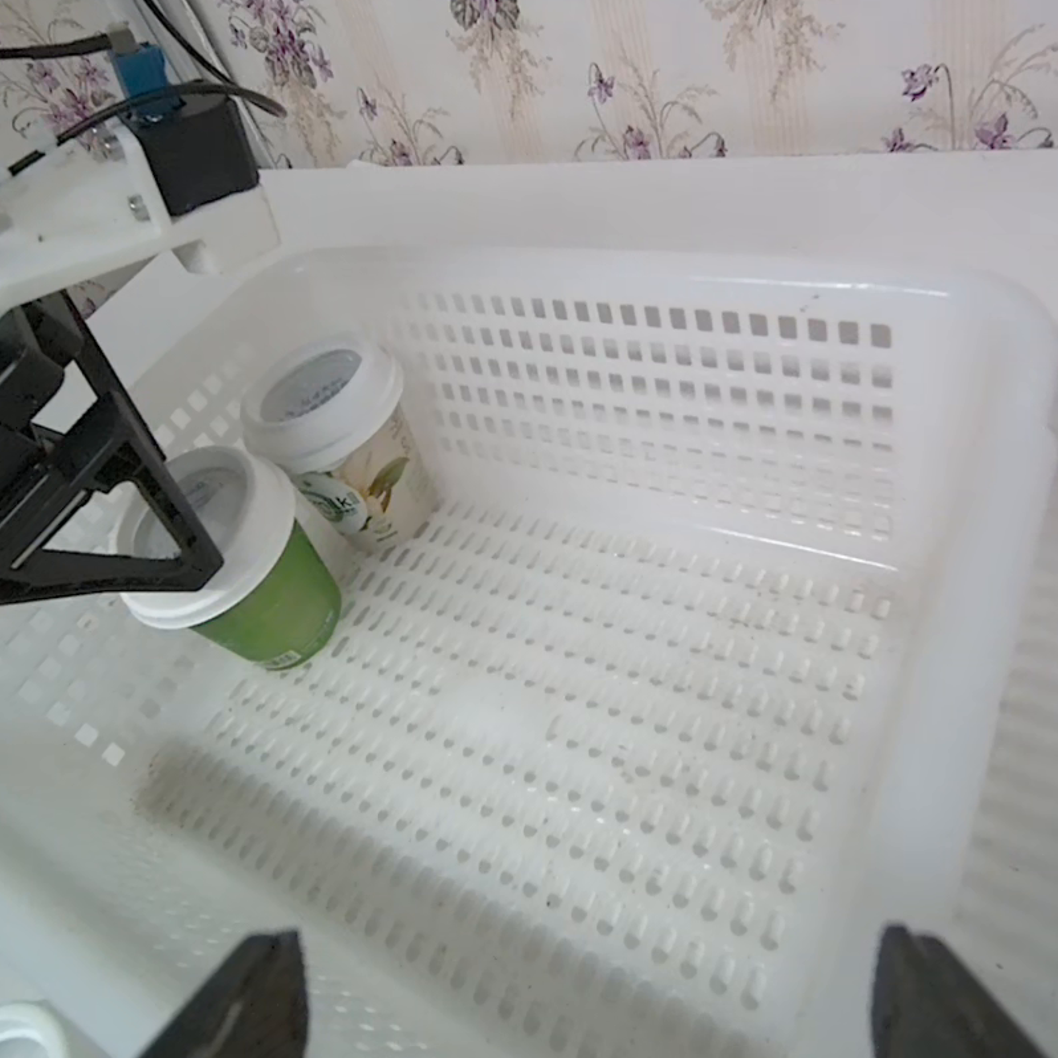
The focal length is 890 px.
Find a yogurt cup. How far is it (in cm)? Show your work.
Pixel: (329, 426)
Edge pixels: (278, 362), (435, 507)
Apparent size = √((435 - 278)² + (507 - 362)²) = 214 px
Actual size ≈ 9.5 cm
Depth = focal length × actual size / apparent size = 890 × 9.5 / 214 = 39.5 cm
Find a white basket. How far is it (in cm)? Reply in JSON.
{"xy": [594, 801], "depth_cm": 30.9}
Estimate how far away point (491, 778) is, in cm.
32.7
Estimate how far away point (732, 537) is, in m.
0.367
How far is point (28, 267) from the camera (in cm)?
25.9
